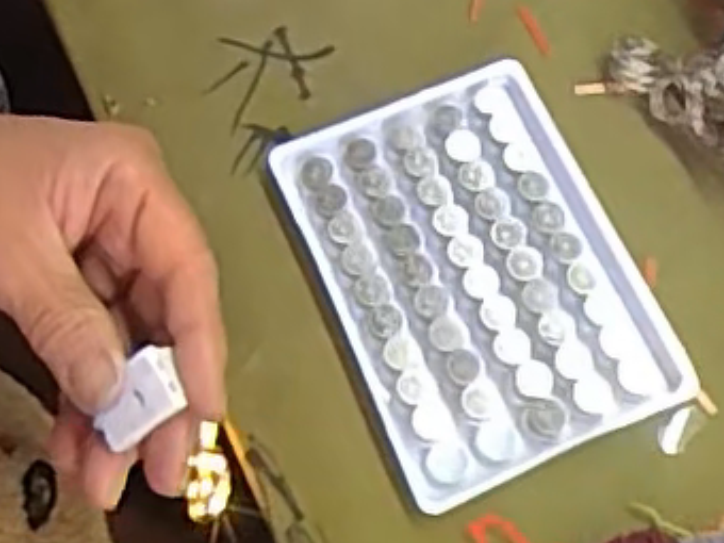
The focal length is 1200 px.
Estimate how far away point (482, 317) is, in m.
0.385
